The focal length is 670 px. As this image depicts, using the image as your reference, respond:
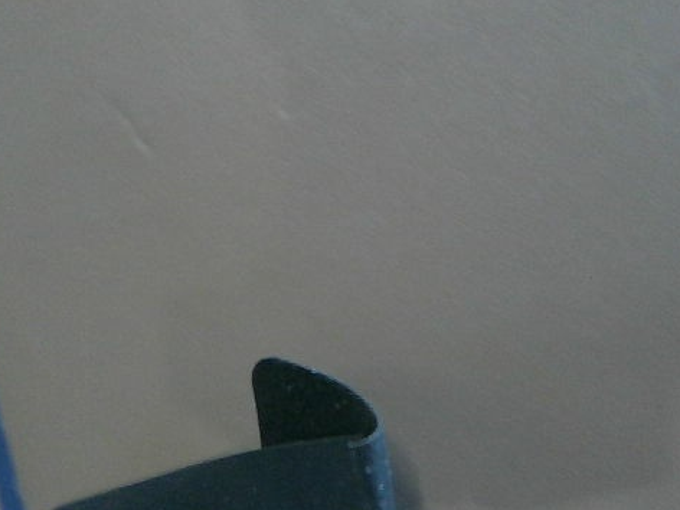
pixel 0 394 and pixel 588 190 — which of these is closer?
pixel 588 190

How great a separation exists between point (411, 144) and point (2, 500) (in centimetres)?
19.7

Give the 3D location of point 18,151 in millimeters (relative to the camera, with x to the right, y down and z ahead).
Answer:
(-116, -37, 237)

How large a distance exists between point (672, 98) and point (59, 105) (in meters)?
0.196

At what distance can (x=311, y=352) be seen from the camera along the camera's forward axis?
0.701ft

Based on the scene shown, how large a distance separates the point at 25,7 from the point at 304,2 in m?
0.103

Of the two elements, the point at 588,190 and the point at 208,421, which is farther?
the point at 208,421

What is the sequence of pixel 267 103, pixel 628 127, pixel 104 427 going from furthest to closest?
pixel 104 427 > pixel 267 103 > pixel 628 127

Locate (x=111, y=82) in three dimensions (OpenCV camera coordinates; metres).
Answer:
(-0.078, -0.059, 0.226)

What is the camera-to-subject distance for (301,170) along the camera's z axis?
0.695 ft

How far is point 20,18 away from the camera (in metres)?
0.232

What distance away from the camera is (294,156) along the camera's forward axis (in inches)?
8.35

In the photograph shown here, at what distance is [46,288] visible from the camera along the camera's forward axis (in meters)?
0.237

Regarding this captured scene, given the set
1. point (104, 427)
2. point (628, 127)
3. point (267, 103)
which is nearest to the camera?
point (628, 127)

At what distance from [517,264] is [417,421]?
5.7 centimetres

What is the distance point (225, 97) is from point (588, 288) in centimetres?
12.7

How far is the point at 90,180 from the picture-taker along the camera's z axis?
9.09 inches

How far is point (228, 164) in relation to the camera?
0.218m

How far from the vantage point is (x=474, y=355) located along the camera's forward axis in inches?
7.96

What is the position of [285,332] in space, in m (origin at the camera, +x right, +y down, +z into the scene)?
(-0.018, 0.025, 0.216)

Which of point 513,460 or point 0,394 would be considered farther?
point 0,394

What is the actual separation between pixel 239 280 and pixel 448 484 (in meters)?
0.092

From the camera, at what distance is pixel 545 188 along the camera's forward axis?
194 mm
